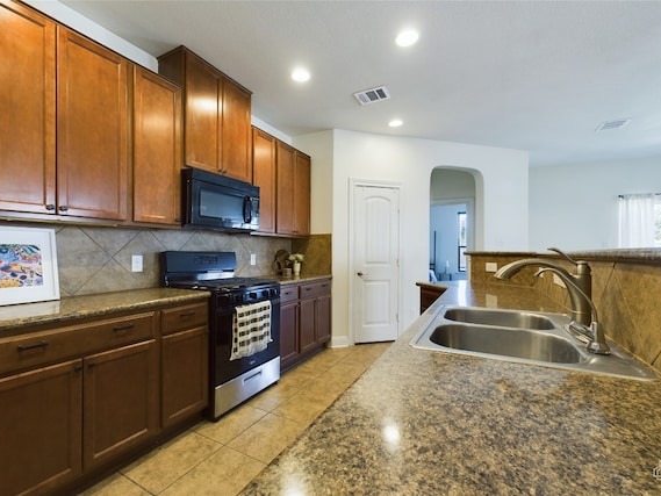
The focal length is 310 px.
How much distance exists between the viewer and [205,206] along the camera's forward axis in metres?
2.24

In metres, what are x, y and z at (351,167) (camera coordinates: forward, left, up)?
(3.80, -0.25, 0.99)

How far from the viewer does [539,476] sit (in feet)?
1.36

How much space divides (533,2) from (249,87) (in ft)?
6.99

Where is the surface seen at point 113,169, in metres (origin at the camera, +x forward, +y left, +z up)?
(1.76, 1.29, 0.47)

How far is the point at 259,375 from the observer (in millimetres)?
2429

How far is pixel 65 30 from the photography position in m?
1.56

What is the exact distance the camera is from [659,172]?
500 centimetres

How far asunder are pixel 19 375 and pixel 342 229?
299 centimetres

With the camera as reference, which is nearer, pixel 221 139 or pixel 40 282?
pixel 40 282

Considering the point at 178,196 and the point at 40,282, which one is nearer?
the point at 40,282

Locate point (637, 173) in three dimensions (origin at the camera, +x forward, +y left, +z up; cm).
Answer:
(513, -485, 118)

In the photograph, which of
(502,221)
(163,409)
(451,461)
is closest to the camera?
(451,461)

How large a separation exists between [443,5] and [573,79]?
1679mm

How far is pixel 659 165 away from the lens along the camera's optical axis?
5.01m

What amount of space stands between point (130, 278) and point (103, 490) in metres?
1.21

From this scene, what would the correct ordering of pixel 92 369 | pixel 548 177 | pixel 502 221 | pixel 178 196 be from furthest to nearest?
pixel 548 177 → pixel 502 221 → pixel 178 196 → pixel 92 369

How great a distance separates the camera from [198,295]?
6.45ft

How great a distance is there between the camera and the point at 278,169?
129 inches

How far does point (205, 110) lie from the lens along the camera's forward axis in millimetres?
2315

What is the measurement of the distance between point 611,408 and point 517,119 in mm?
3781

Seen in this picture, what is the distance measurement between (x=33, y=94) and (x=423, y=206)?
3.80 metres

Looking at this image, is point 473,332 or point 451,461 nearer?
point 451,461
